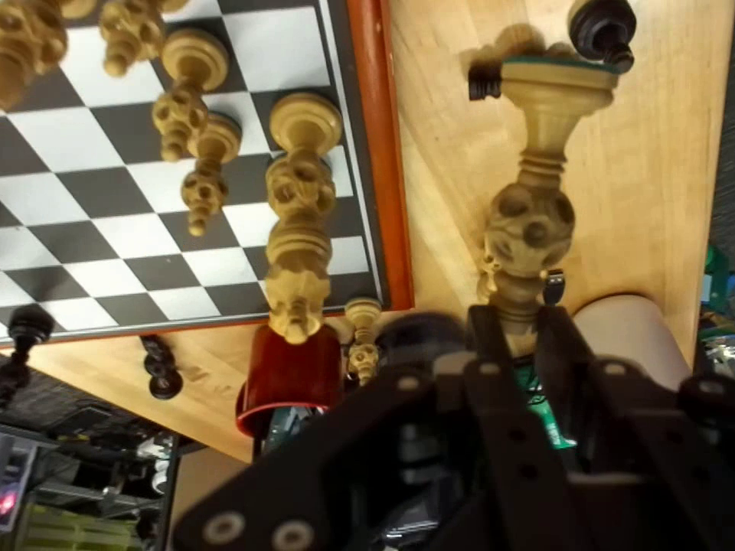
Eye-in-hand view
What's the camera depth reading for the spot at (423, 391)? approx. 4.4 inches
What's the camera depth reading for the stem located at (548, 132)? approx. 5.6 inches
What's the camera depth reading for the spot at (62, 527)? approx. 125.2 inches
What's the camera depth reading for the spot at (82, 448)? approx. 121.7 inches
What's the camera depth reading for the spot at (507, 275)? approx. 6.1 inches
